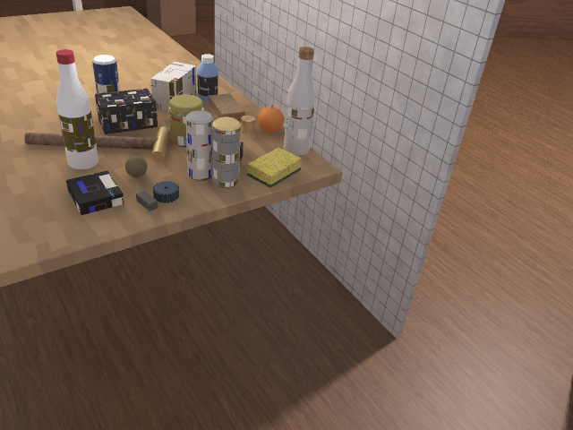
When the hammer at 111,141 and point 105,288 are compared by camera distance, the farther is point 105,288.
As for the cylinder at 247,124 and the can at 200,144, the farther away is the cylinder.
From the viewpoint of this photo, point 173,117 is 1.1 m away.
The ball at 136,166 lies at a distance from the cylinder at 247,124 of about 0.3 m.
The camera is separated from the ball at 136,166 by 1.0 m.
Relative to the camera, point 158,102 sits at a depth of 1.3 m.
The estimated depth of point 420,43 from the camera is 1.3 m.
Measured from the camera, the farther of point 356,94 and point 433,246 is point 433,246.
